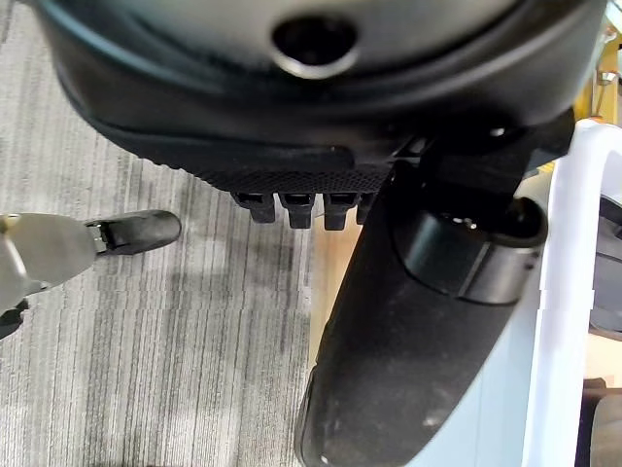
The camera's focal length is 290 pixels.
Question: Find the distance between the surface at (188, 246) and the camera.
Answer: 52.8 cm.

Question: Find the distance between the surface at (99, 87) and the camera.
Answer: 5.1 cm.

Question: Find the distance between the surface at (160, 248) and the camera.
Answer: 51.4 cm.

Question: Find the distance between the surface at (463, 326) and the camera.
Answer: 5.8 cm.

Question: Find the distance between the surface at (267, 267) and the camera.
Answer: 57.3 cm.

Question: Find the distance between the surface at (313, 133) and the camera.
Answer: 5.7 cm.

